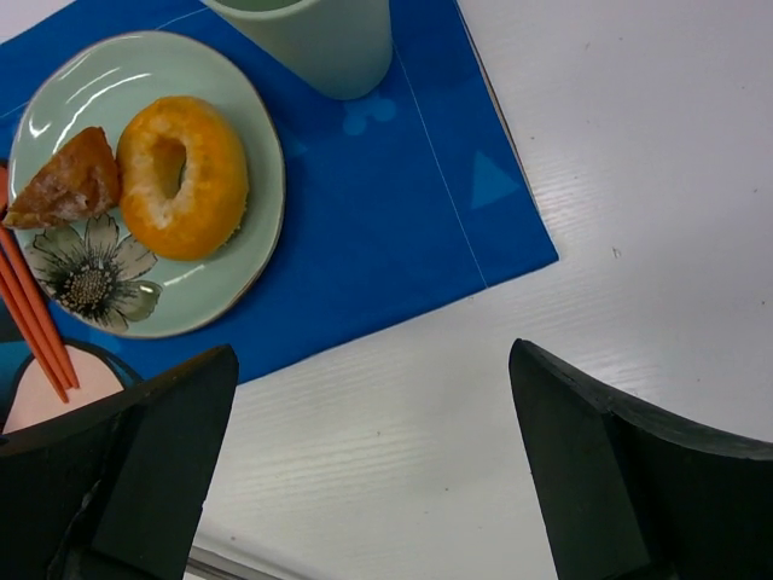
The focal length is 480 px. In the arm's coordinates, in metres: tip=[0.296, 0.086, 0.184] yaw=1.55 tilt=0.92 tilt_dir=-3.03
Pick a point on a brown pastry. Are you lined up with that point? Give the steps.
Brown pastry: pixel (76, 186)
Going straight down, the gripper lands at: (424, 331)
Error right in the picture ≈ -0.186 m
Error up in the picture ≈ 0.084 m
Picture right, in the arm's axes = (cos(yaw), sin(yaw)) = (cos(1.55), sin(1.55)) = (0.021, 1.000)
Picture up, in the arm's axes = (-sin(yaw), cos(yaw)) = (-1.000, 0.021)
Move = error right × picture right + error up × picture up = -0.186 × (0.021, 1.000) + 0.084 × (-1.000, 0.021) = (-0.088, -0.184) m
Target = tip + move = (0.296, 0.086) + (-0.088, -0.184) = (0.208, -0.098) m
Distance to move = √((-0.088)² + (-0.184)²) = 0.204 m
Lined up (within 0.02 m)? 0.204 ≥ 0.02, so no
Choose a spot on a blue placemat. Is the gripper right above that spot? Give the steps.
Blue placemat: pixel (412, 212)
Going straight down, the gripper lands at: (424, 331)
Error right in the picture ≈ -0.007 m
Error up in the picture ≈ 0.076 m
Picture right, in the arm's axes = (cos(yaw), sin(yaw)) = (cos(1.55), sin(1.55)) = (0.021, 1.000)
Picture up, in the arm's axes = (-sin(yaw), cos(yaw)) = (-1.000, 0.021)
Move = error right × picture right + error up × picture up = -0.007 × (0.021, 1.000) + 0.076 × (-1.000, 0.021) = (-0.076, -0.005) m
Target = tip + move = (0.296, 0.086) + (-0.076, -0.005) = (0.220, 0.081) m
Distance to move = √((-0.076)² + (-0.005)²) = 0.076 m
Lined up (within 0.02 m)? 0.076 ≥ 0.02, so no
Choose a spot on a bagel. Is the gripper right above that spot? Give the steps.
Bagel: pixel (181, 154)
Going straight down, the gripper lands at: (424, 331)
Error right in the picture ≈ -0.150 m
Error up in the picture ≈ 0.115 m
Picture right, in the arm's axes = (cos(yaw), sin(yaw)) = (cos(1.55), sin(1.55)) = (0.021, 1.000)
Picture up, in the arm's axes = (-sin(yaw), cos(yaw)) = (-1.000, 0.021)
Move = error right × picture right + error up × picture up = -0.150 × (0.021, 1.000) + 0.115 × (-1.000, 0.021) = (-0.118, -0.148) m
Target = tip + move = (0.296, 0.086) + (-0.118, -0.148) = (0.178, -0.062) m
Distance to move = √((-0.118)² + (-0.148)²) = 0.189 m
Lined up (within 0.02 m)? 0.189 ≥ 0.02, so no
